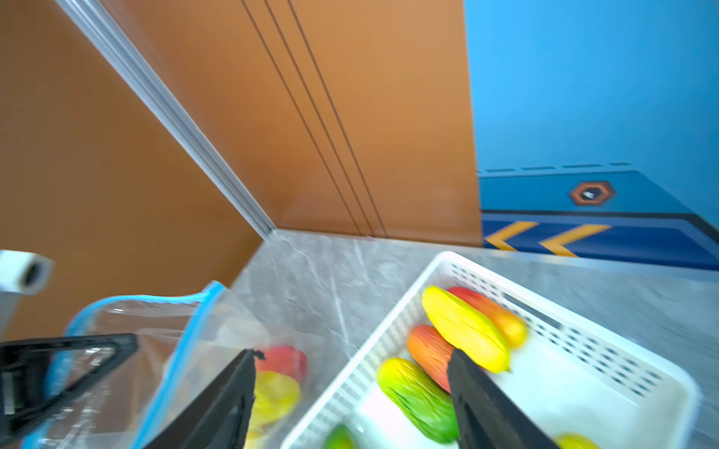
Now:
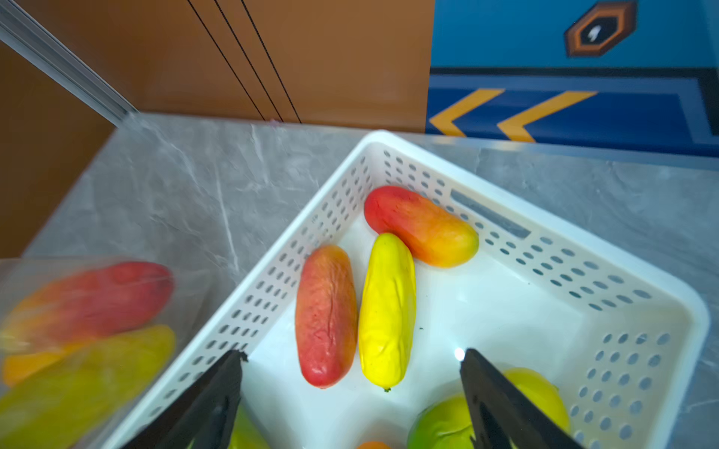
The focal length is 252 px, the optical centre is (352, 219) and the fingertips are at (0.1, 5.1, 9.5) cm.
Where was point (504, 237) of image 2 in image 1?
[548, 329]
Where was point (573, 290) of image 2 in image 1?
[613, 376]
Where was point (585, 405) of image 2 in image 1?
out of view
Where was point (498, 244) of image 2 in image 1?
[546, 334]
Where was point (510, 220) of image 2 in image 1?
[548, 316]
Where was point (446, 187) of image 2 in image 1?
[498, 291]
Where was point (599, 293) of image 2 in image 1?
[630, 377]
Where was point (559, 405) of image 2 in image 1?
out of view
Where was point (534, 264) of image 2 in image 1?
[576, 352]
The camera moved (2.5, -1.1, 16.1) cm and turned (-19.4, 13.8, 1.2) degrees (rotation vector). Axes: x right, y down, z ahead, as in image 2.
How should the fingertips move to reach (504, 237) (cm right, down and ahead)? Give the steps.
In image 1: (548, 329)
Lens distortion: small
Corrected for the turn = (548, 329) rotated by (19.4, -13.8, -1.2) degrees = (456, 227)
Parallax in x = 456 - 504 = -48 px
Pixels from centre = 456 - 352 = 104 px
Depth = (focal length * move right - pixels from centre * move ahead) / parallax = (252 * 2.5 - 104 * 16.1) / (-48) = (630 - 1674.4) / (-48) = -1044.4 / (-48) = 21.8 cm
Right of the camera = (x - centre x) * depth / focal length = (504 - 352) * 21.8 / 252 = 13.1 cm
Down from the camera = (y - centre y) * depth / focal length = (237 - 219) * 21.8 / 252 = 1.6 cm
From the fingertips = (right, down, depth) - fingertips = (13.1, 1.6, 21.8) - (0.1, 5.1, 9.5) = (13.0, -3.5, 12.3) cm
If I closed now, would that point be between the fingertips? no
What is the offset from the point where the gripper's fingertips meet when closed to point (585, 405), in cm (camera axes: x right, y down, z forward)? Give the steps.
In image 1: out of view, so can't triangulate
Depth ~ 17.2 cm
Right of the camera ~ 16.0 cm
Down from the camera ~ 11.9 cm
From the fingertips = (right, down, depth) - fingertips = (16.0, 11.9, 17.2) - (0.1, 5.1, 9.5) = (15.9, 6.8, 7.7) cm
If I closed now, would that point be between the fingertips? no
